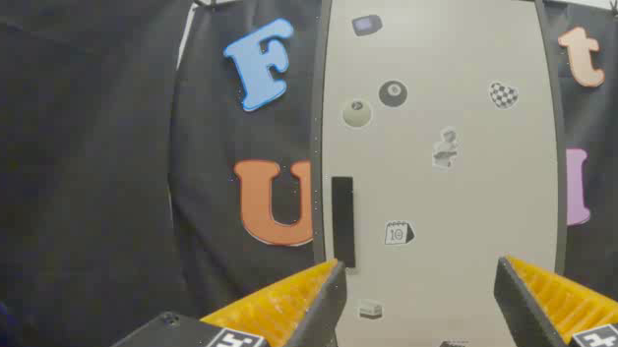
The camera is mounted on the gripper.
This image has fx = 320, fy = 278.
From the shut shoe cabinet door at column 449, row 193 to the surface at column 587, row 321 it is 16 in.
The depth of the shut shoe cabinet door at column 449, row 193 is 18 in.
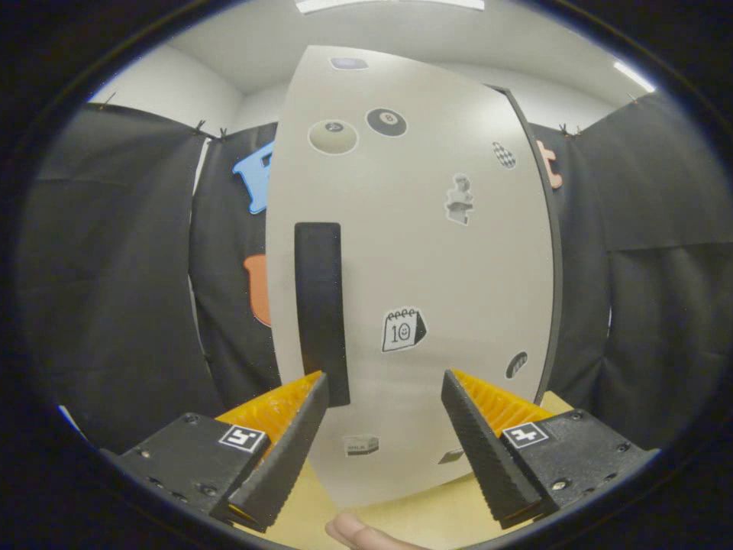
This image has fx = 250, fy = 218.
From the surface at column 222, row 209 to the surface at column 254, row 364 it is 27 in.
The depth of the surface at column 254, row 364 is 31 in.
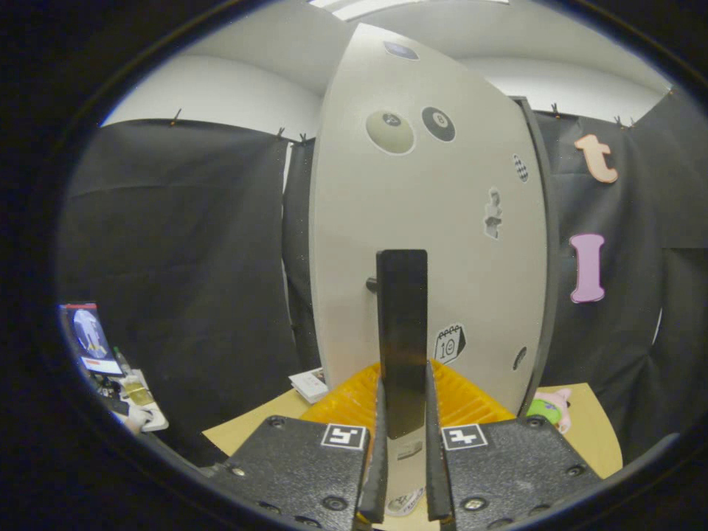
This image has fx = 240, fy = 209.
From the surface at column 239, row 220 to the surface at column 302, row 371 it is 35 in.
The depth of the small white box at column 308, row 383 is 27 in.
